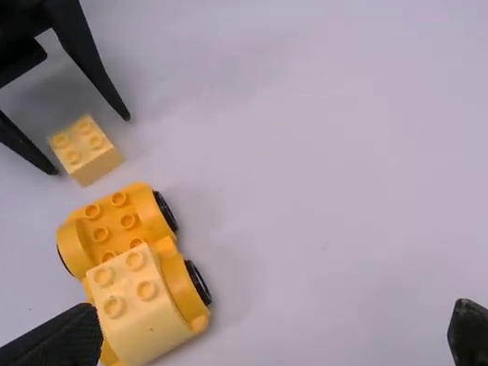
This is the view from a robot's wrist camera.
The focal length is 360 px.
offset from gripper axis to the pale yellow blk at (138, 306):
6.2 cm to the left, 4.9 cm down.
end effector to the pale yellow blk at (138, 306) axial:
5.6 cm.
